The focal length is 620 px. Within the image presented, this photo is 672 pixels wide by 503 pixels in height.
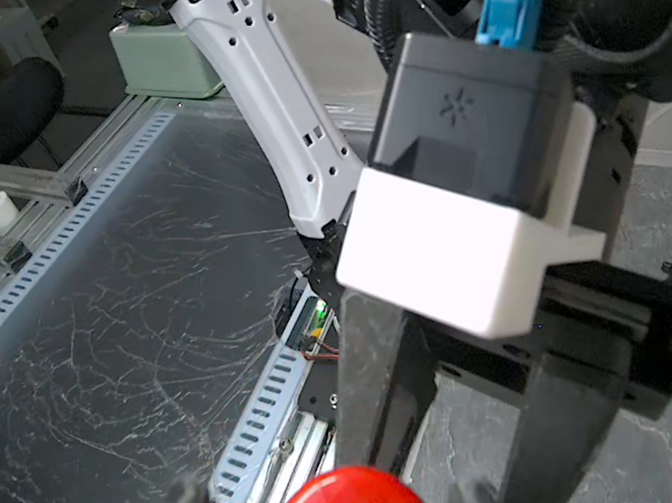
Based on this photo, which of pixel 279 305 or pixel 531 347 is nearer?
pixel 531 347

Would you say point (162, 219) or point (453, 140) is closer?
point (453, 140)

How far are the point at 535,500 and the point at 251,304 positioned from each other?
1.629 feet

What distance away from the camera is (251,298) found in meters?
0.644

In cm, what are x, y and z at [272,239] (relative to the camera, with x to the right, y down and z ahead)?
(-7.1, -1.7, 68.8)

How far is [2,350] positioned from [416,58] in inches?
27.61

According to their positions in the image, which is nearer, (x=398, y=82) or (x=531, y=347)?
(x=398, y=82)

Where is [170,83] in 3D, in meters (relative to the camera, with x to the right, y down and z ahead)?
(-0.251, -0.241, 0.908)

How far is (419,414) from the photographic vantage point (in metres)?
0.193

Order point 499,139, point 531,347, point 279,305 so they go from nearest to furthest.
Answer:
point 499,139 < point 531,347 < point 279,305

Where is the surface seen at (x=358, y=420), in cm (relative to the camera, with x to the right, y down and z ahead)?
(0.6, 4.2, 17.7)

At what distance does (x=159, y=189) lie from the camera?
79.6 cm

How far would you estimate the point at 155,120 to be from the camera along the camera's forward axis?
2.916ft

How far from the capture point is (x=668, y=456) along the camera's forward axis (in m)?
0.468

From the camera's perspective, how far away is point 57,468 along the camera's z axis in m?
0.583

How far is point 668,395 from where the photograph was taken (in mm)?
175

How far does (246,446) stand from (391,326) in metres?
0.402

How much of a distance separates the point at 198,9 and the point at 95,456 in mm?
384

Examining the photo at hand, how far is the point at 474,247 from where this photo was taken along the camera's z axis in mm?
103

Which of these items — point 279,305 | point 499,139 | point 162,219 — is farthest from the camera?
point 162,219

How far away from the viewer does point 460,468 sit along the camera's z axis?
502 millimetres

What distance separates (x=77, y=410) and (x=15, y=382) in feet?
0.303

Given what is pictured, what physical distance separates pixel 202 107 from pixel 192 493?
0.854 meters
